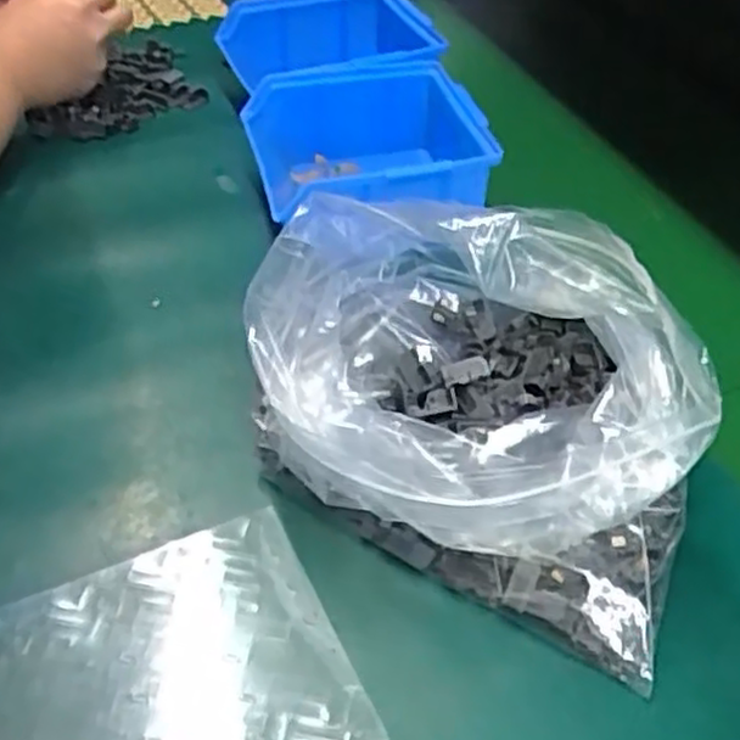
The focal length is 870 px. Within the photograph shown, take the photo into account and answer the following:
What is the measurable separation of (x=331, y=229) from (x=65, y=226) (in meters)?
0.187

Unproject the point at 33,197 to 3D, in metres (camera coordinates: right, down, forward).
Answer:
(-0.205, -0.106, 0.537)

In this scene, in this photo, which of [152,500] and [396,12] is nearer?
[152,500]

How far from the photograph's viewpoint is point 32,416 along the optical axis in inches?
16.54

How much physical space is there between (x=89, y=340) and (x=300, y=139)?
0.654 feet

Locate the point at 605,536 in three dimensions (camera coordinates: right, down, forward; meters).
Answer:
(0.095, 0.066, 0.352)

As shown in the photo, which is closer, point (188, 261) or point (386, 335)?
point (386, 335)

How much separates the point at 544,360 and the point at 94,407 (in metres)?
0.215

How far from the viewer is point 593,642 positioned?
338mm

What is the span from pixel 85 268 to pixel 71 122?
0.154 m

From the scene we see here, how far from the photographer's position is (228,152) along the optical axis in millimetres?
596

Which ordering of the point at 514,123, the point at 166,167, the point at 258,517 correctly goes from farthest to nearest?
the point at 514,123 → the point at 166,167 → the point at 258,517

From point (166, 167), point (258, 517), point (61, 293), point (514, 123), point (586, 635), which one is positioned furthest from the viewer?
point (514, 123)

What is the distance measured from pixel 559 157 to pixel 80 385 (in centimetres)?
43.5

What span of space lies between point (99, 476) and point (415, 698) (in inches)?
6.69

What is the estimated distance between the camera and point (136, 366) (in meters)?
0.447

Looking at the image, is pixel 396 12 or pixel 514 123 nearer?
pixel 396 12

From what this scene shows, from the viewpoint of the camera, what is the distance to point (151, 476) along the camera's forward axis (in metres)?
0.403

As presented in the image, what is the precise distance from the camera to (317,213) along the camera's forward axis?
42.9 cm

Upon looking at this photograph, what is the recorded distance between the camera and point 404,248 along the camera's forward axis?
438 mm

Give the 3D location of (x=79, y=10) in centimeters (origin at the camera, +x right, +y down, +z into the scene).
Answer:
(-18.5, -23.0, 55.1)

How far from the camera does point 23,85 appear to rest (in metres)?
0.528

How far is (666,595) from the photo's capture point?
1.154ft
